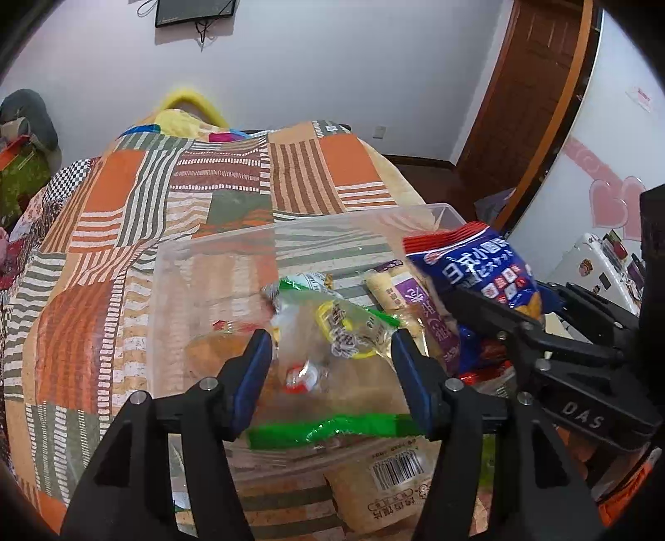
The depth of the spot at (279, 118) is 50.0 inches.
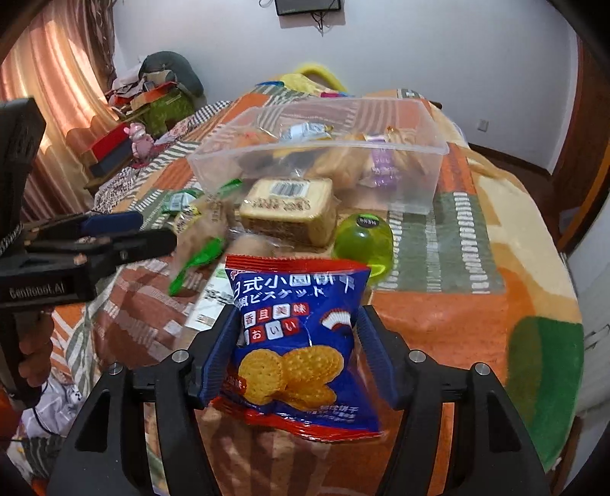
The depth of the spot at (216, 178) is 9.3 inches.
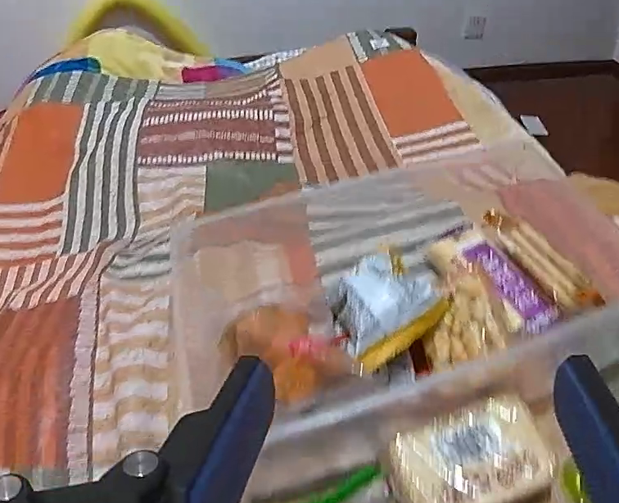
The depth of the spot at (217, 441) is 3.5 inches.
